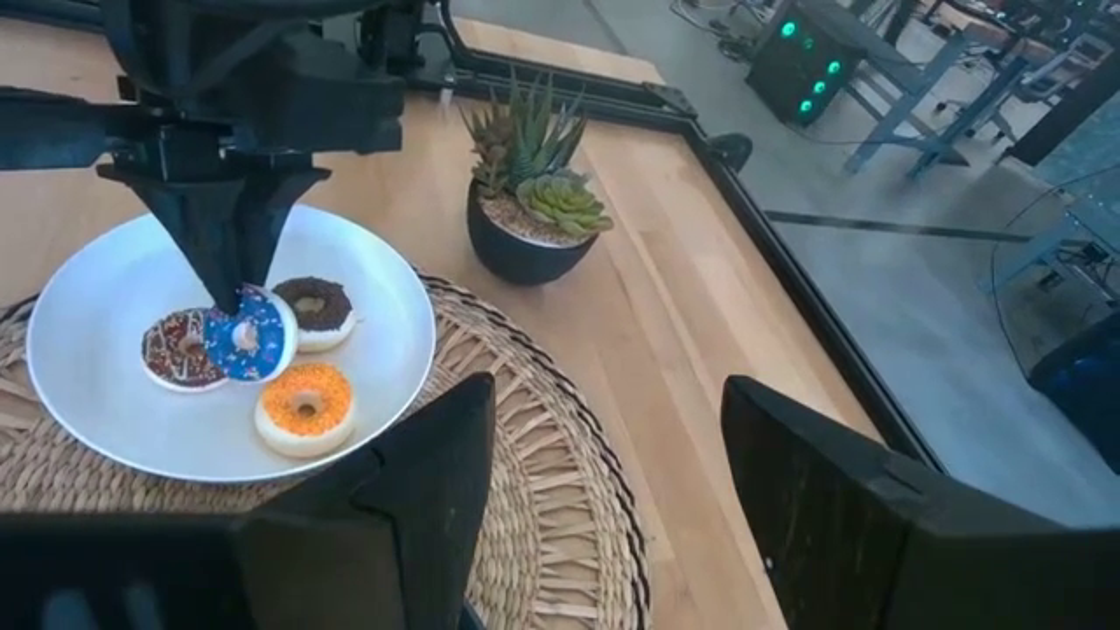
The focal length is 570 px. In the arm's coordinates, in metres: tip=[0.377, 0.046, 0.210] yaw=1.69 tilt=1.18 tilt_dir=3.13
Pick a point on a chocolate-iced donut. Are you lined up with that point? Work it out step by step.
Chocolate-iced donut: at (317, 298)
Where the gripper would land if it went straight down: below the picture
Gap right in the picture ~ -0.107 m
Gap up in the picture ~ 0.181 m
Picture right, in the arm's axes = (cos(yaw), sin(yaw)) = (cos(1.69), sin(1.69)) = (-0.119, 0.993)
Picture up, in the arm's axes = (-sin(yaw), cos(yaw)) = (-0.993, -0.119)
Move = gap right * picture right + gap up * picture up = -0.107 * (-0.119, 0.993) + 0.181 * (-0.993, -0.119) = (-0.167, -0.128) m
Target = tip + move = (0.377, 0.046) + (-0.167, -0.128) = (0.210, -0.082) m
Length of the move = sqrt((-0.167)**2 + (-0.128)**2) = 0.210 m
Lined up (within 0.02 m)? 0.210 >= 0.02, so no
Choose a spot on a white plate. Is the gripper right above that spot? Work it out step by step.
White plate: at (181, 436)
Where the gripper would land if it went straight down: below the picture
Gap right in the picture ~ -0.143 m
Gap up in the picture ~ 0.089 m
Picture right, in the arm's axes = (cos(yaw), sin(yaw)) = (cos(1.69), sin(1.69)) = (-0.119, 0.993)
Picture up, in the arm's axes = (-sin(yaw), cos(yaw)) = (-0.993, -0.119)
Move = gap right * picture right + gap up * picture up = -0.143 * (-0.119, 0.993) + 0.089 * (-0.993, -0.119) = (-0.071, -0.153) m
Target = tip + move = (0.377, 0.046) + (-0.071, -0.153) = (0.306, -0.107) m
Length of the move = sqrt((-0.071)**2 + (-0.153)**2) = 0.169 m
Lined up (within 0.02 m)? 0.169 >= 0.02, so no
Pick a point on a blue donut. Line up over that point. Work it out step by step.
Blue donut: at (254, 359)
Where the gripper would land if it went straight down: below the picture
Gap right in the picture ~ -0.118 m
Gap up in the picture ~ 0.117 m
Picture right, in the arm's axes = (cos(yaw), sin(yaw)) = (cos(1.69), sin(1.69)) = (-0.119, 0.993)
Picture up, in the arm's axes = (-sin(yaw), cos(yaw)) = (-0.993, -0.119)
Move = gap right * picture right + gap up * picture up = -0.118 * (-0.119, 0.993) + 0.117 * (-0.993, -0.119) = (-0.102, -0.131) m
Target = tip + move = (0.377, 0.046) + (-0.102, -0.131) = (0.275, -0.085) m
Length of the move = sqrt((-0.102)**2 + (-0.131)**2) = 0.166 m
Lined up before moving (within 0.02 m)? 0.166 >= 0.02, so no
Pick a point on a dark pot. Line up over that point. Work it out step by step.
Dark pot: at (527, 263)
Where the gripper would land if it went straight down: below the picture
Gap right in the picture ~ 0.018 m
Gap up in the picture ~ 0.256 m
Picture right, in the arm's axes = (cos(yaw), sin(yaw)) = (cos(1.69), sin(1.69)) = (-0.119, 0.993)
Picture up, in the arm's axes = (-sin(yaw), cos(yaw)) = (-0.993, -0.119)
Move = gap right * picture right + gap up * picture up = 0.018 * (-0.119, 0.993) + 0.256 * (-0.993, -0.119) = (-0.256, -0.013) m
Target = tip + move = (0.377, 0.046) + (-0.256, -0.013) = (0.121, 0.033) m
Length of the move = sqrt((-0.256)**2 + (-0.013)**2) = 0.256 m
Lined up before moving (within 0.02 m)? 0.256 >= 0.02, so no
